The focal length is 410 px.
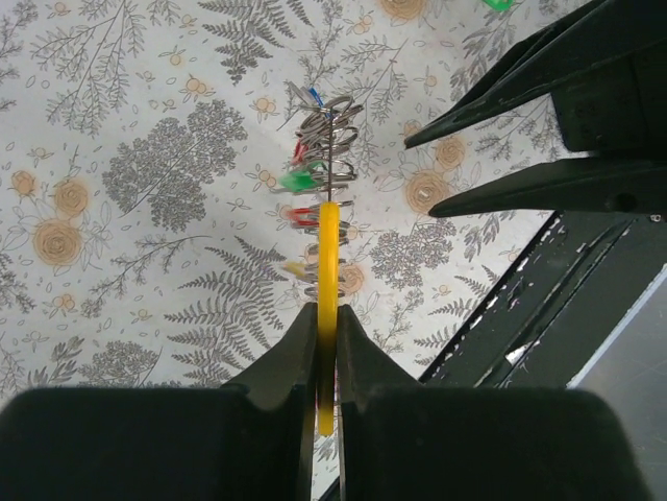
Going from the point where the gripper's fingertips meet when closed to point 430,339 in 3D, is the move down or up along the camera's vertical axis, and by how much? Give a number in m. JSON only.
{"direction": "down", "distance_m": 0.061}

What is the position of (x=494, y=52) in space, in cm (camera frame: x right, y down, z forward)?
(14.2, -18.2, 36.0)

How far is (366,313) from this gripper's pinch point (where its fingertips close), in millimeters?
234

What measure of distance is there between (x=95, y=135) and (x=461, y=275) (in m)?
0.345

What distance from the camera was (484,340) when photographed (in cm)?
39.1

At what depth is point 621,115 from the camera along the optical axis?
16.7 cm

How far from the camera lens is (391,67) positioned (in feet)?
1.159

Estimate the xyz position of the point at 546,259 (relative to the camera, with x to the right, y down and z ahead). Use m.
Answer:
(0.202, 0.003, 0.387)

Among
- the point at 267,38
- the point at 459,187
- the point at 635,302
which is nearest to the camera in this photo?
the point at 267,38

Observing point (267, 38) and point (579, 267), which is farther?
point (579, 267)

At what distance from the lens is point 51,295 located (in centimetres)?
35.0

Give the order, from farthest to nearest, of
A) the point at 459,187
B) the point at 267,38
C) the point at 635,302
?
the point at 635,302, the point at 459,187, the point at 267,38

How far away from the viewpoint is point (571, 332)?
1.296 ft

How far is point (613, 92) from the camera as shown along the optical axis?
6.52 inches

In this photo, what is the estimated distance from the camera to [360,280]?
1.226ft

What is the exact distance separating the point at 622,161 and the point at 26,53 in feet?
1.378

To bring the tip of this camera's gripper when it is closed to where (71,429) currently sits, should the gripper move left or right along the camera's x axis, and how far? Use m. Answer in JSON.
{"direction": "left", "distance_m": 0.017}

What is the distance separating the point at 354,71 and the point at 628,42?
25.0 cm

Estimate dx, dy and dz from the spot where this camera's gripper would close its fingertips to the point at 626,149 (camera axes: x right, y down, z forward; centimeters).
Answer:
(12.7, -6.4, 2.1)

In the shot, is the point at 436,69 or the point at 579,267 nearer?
the point at 436,69

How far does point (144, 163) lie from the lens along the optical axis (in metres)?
0.344

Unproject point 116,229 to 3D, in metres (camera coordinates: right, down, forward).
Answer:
(-0.190, -0.023, 0.348)

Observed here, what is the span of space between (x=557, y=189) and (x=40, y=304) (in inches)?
15.78

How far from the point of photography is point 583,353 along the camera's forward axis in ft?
1.308

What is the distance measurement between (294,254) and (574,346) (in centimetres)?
28.9

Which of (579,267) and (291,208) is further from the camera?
(579,267)

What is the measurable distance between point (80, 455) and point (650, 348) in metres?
0.511
